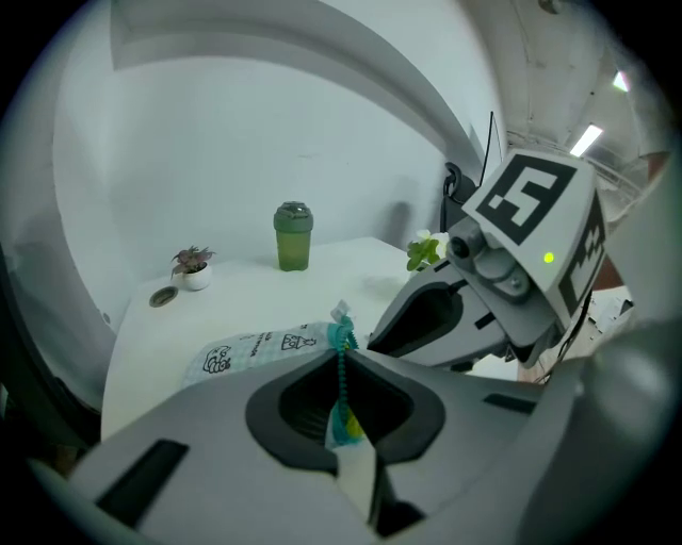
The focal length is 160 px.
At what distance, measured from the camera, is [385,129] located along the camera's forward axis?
21.67 inches

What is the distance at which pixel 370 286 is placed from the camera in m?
0.360

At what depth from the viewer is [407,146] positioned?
66.6cm

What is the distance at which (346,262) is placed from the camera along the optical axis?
17.90 inches

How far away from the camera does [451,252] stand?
116 millimetres

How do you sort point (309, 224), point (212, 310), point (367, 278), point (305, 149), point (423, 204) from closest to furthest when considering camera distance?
point (212, 310) < point (309, 224) < point (367, 278) < point (305, 149) < point (423, 204)

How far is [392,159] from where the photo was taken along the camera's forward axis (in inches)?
25.78

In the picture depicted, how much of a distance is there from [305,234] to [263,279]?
0.447 ft

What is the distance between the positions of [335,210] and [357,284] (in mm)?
377

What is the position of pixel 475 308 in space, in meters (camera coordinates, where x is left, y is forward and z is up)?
(-0.089, 0.086, -0.025)

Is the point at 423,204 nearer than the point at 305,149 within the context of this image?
No

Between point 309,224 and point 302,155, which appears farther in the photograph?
point 302,155

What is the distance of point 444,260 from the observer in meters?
0.133

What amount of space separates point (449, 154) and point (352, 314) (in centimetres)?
138.6

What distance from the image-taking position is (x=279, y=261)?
0.373 m

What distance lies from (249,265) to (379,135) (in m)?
0.710

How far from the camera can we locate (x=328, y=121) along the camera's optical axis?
425 millimetres

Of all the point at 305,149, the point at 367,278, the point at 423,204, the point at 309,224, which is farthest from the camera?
the point at 423,204

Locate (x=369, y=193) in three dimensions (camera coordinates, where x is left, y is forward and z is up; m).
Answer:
(-0.131, 0.675, 0.347)

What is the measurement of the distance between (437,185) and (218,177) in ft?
4.184

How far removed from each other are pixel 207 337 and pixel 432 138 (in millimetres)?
1302

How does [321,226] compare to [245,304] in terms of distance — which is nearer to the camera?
[245,304]

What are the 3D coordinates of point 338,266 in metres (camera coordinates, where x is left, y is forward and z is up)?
(0.005, 0.428, 0.010)
